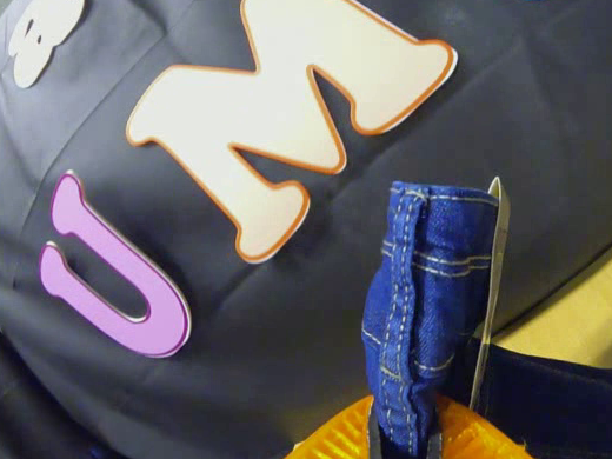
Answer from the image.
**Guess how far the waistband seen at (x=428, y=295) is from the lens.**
Depth: 9.3 cm.

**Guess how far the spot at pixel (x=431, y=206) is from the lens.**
Depth: 9.0 cm.

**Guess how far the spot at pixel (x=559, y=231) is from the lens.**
Depth: 40.2 cm.

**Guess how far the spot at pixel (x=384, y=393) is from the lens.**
Depth: 10.1 cm.

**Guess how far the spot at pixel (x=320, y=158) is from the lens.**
Depth: 44.0 cm.

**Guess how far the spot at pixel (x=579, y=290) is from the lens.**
Depth: 40.8 cm.

